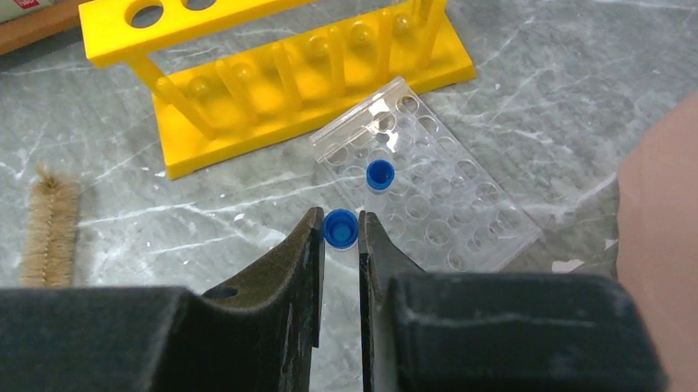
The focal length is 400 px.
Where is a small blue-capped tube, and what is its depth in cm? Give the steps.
Location: (340, 221)
Opposite edges: (340, 208), (340, 250)
Size in pixels = 250 - 208 = 42 px
Actual size ~ 1.5 cm
Depth = focal length * actual size / size in pixels = 400 * 1.5 / 42 = 14.3 cm
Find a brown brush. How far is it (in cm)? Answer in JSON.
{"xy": [46, 261], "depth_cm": 25.3}
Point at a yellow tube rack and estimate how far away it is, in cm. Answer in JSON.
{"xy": [239, 103], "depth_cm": 25.5}
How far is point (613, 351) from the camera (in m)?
0.030
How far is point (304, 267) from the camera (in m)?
0.090
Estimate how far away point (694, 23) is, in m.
0.317
